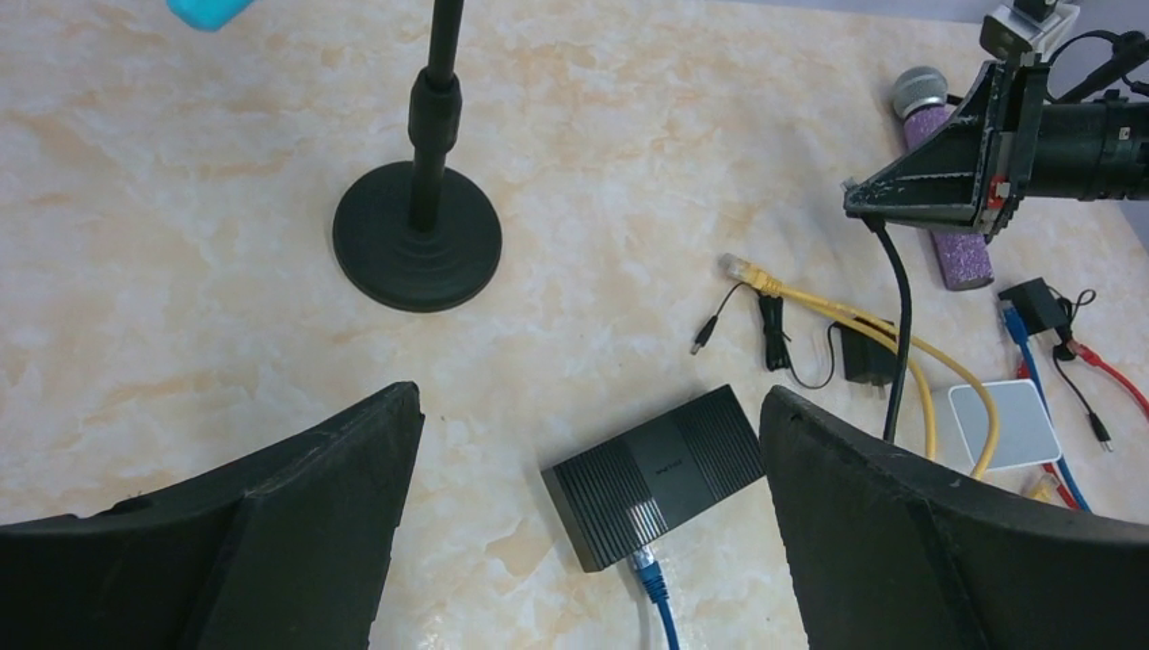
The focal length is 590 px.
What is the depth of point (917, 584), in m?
0.076
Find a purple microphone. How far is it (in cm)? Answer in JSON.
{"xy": [919, 87], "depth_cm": 58.1}
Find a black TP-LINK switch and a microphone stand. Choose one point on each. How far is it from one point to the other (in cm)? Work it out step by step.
Black TP-LINK switch: at (632, 488), depth ≈ 35.4 cm
Microphone stand: at (416, 233), depth ≈ 37.9 cm
Difference in the image plane ≈ 20.9 cm
Depth difference = 37.9 − 35.4 = 2.5 cm
Total distance = √(difference in the image plane² + depth difference²) = √(20.9² + 2.5²) = 21.0 cm
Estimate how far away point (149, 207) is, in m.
0.353
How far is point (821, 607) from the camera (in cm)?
10.8
